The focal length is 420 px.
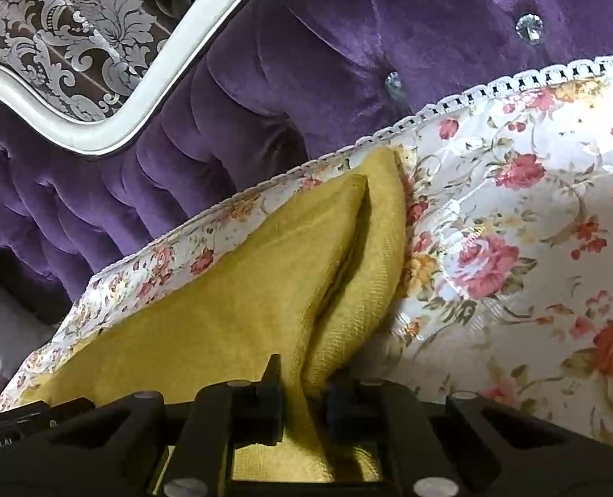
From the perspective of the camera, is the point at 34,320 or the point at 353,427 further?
the point at 34,320

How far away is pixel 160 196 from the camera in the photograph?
1.485 ft

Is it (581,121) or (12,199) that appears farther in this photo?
(12,199)

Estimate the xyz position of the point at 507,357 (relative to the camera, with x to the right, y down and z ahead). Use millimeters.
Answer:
(56, 30, 104)

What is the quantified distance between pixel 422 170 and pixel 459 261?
2.78 inches

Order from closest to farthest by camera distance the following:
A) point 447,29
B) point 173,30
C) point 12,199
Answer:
point 447,29
point 173,30
point 12,199

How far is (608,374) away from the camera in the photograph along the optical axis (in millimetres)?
83

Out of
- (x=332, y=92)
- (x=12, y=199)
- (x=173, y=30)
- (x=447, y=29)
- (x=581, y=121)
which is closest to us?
(x=581, y=121)

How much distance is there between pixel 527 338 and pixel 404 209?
0.088 metres

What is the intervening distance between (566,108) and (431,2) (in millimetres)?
93

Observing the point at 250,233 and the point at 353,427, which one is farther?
the point at 250,233

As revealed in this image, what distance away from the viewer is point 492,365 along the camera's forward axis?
0.345ft

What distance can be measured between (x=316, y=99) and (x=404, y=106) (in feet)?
0.197

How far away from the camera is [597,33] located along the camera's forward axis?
0.513 feet

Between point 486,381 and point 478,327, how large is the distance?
0.020m

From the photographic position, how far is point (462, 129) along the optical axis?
0.192 m

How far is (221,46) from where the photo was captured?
29.3 centimetres

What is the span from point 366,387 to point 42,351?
1.808 feet

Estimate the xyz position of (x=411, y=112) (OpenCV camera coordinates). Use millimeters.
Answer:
(63, -84, 243)

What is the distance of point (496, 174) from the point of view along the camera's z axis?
0.533ft

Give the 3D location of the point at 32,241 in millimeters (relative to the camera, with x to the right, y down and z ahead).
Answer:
(-472, -16, 614)

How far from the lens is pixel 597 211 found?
0.390ft

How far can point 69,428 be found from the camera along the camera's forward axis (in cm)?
7.0
